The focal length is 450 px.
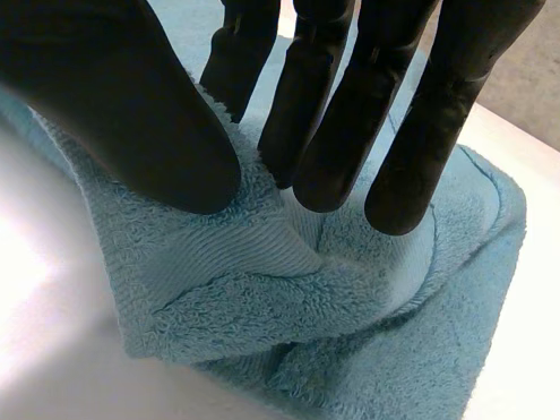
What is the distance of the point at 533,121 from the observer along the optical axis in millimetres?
591

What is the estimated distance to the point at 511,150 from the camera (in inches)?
21.59

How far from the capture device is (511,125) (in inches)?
23.59

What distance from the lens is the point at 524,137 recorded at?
58.6 cm

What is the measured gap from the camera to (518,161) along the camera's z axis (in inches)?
20.97
